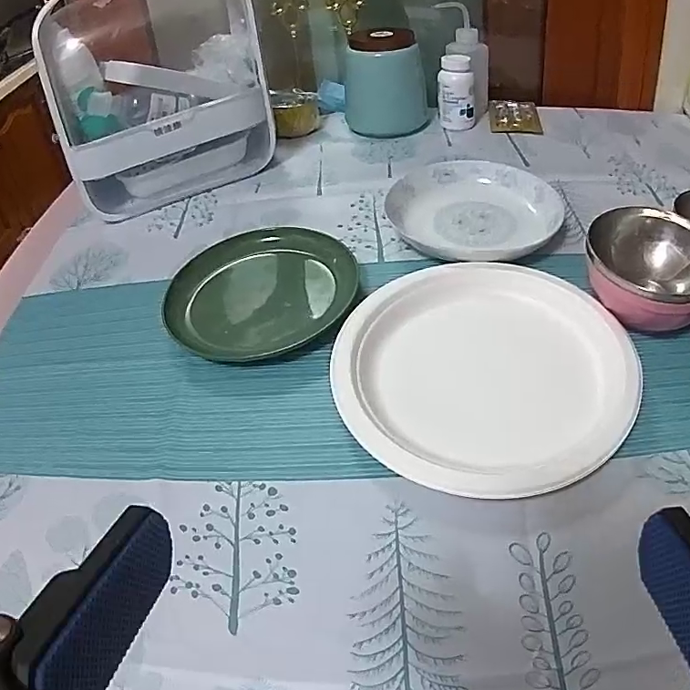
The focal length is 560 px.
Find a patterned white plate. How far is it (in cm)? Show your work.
Pixel: (460, 211)
Opposite edges: (385, 211), (563, 211)
Apparent size = 563 - 385 = 178 px
Physical size ~ 17.8 cm
Distance = focal length * physical size / apparent size = 560 * 17.8 / 178 = 56.0 cm
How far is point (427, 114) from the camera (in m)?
0.756
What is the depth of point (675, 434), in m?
0.368
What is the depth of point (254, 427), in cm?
39.2
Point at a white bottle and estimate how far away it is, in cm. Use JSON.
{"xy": [456, 78], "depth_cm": 66.7}
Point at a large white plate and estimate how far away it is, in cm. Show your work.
Pixel: (481, 379)
Opposite edges: (331, 381), (641, 381)
Apparent size = 641 - 331 = 310 px
Physical size ~ 22.3 cm
Distance = focal length * physical size / apparent size = 560 * 22.3 / 310 = 40.3 cm
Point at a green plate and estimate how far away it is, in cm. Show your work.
Pixel: (263, 293)
Opposite edges: (166, 328), (355, 260)
Apparent size = sqrt((355 - 166)**2 + (328 - 260)**2) = 201 px
Physical size ~ 17.5 cm
Distance = focal length * physical size / apparent size = 560 * 17.5 / 201 = 48.8 cm
